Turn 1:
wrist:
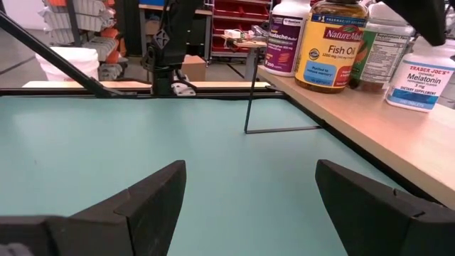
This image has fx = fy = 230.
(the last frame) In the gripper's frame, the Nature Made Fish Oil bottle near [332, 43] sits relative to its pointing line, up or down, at 0.055 metres up.
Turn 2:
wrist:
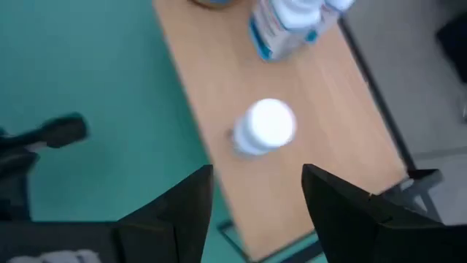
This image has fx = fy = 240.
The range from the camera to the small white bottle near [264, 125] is 0.152 metres.
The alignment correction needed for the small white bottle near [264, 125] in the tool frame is 0.009 metres to the right and 0.006 metres up.
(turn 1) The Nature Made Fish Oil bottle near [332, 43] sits 0.283 metres from the camera.
